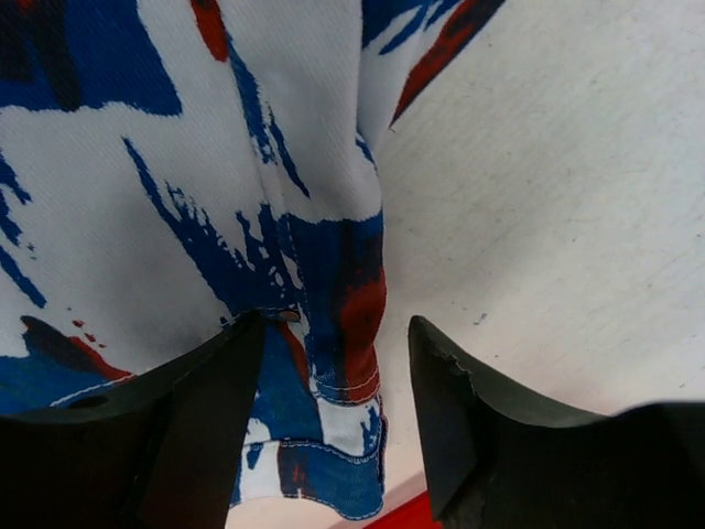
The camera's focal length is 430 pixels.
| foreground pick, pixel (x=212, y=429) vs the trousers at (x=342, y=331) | pixel (x=212, y=429) |
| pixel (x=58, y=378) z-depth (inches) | 5 |
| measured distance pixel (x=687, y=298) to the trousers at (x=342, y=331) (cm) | 16 |
